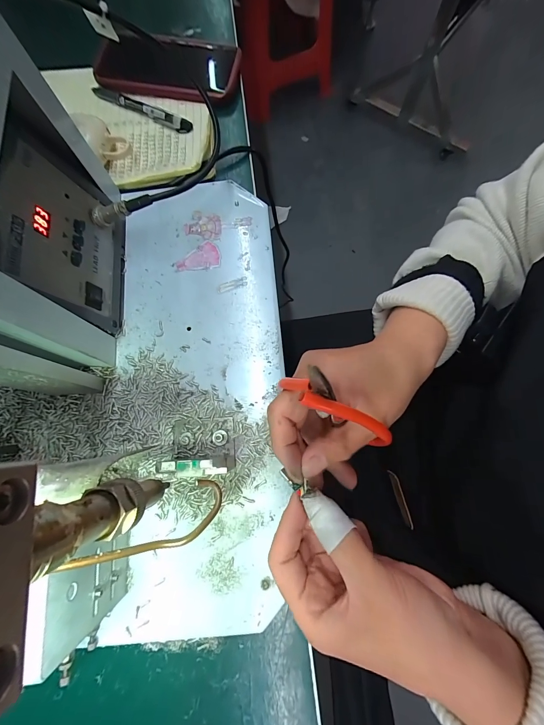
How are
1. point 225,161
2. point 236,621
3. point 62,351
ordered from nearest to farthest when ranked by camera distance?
point 236,621, point 62,351, point 225,161

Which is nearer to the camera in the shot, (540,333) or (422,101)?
(540,333)

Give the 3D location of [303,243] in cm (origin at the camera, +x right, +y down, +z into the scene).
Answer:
(13.7, -52.1, 130.8)

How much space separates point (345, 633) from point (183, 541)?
9.3cm

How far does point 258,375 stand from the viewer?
25.8 cm

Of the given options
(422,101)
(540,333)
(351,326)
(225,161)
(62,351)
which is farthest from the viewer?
(422,101)

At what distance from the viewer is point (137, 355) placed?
26.6cm

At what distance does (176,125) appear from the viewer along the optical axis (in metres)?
0.334

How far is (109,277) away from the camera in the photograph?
0.883ft

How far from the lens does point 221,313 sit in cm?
27.3

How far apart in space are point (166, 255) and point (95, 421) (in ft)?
0.544

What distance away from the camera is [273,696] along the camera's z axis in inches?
8.52

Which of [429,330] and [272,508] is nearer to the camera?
[429,330]

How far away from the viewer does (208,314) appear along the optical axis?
0.274 m

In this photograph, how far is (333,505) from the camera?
16.3 cm

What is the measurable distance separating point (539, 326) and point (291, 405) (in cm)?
16.4

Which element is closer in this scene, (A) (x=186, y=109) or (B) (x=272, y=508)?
(B) (x=272, y=508)

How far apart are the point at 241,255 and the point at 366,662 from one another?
296 mm

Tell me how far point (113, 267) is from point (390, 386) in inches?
10.13

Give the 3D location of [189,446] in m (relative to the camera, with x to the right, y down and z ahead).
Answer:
(-0.067, 0.068, 0.240)

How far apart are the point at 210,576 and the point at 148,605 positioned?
4.9cm

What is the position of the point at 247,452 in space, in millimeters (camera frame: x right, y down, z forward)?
(-20, 73, 242)

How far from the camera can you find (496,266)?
0.237 metres
